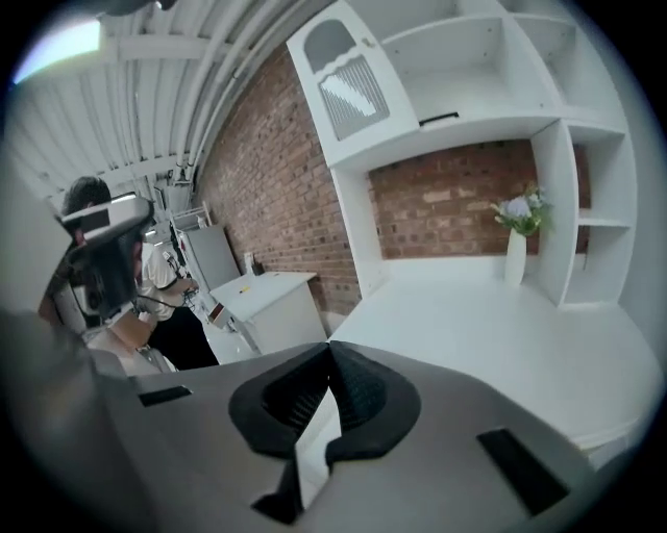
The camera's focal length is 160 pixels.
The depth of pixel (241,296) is 113.1 cm.
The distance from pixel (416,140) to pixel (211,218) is 312.9 cm.
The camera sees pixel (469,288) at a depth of 47.2 cm.
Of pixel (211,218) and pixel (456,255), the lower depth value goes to pixel (456,255).
